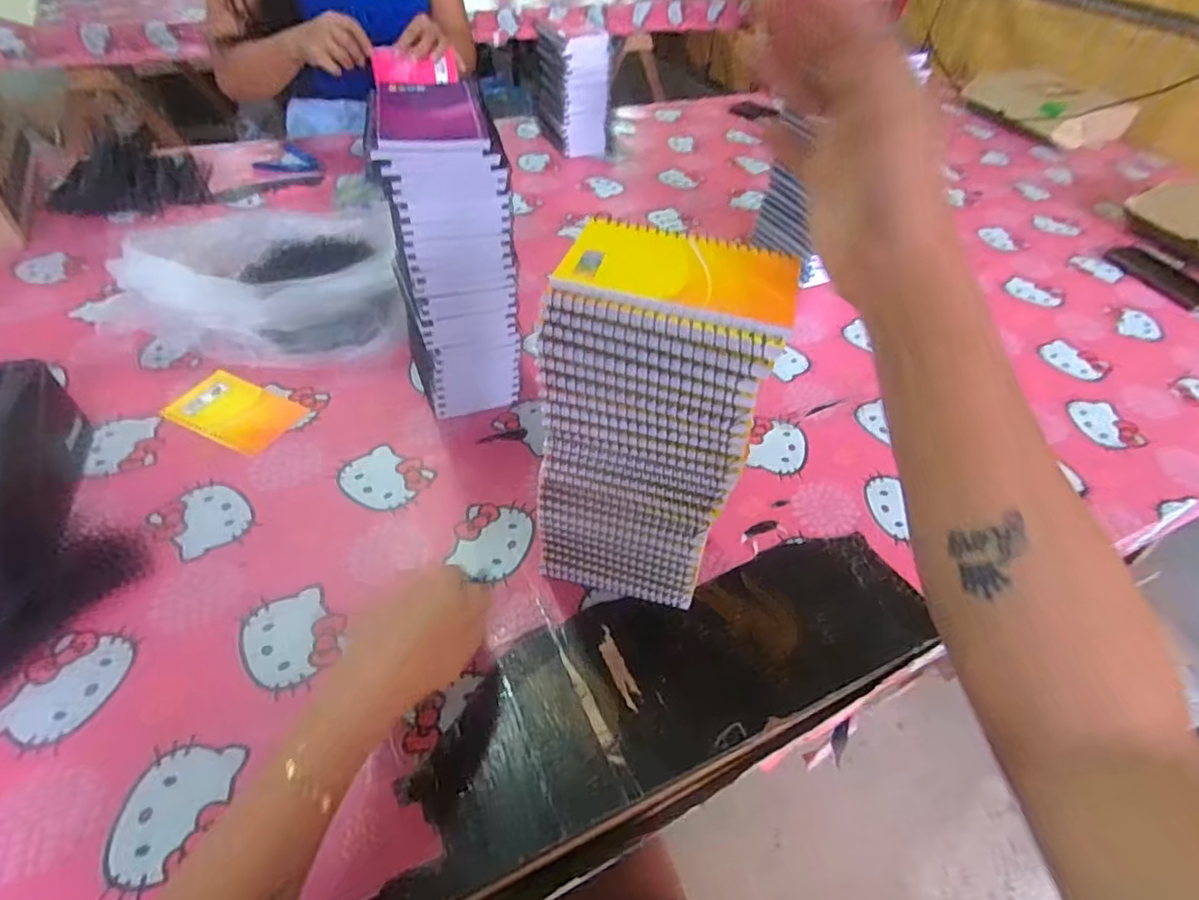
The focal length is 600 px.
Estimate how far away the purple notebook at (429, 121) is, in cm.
48.5
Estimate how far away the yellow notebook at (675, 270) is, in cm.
34.2
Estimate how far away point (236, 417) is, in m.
0.627
